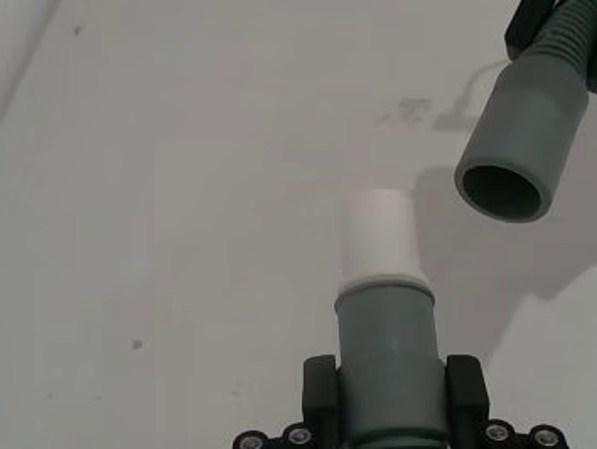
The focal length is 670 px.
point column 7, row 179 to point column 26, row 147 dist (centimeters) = 2.4
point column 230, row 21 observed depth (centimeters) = 42.8
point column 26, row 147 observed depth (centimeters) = 38.6
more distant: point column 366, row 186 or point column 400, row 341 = point column 366, row 186
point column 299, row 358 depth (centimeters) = 25.8
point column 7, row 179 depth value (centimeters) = 37.1
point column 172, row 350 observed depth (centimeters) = 27.5
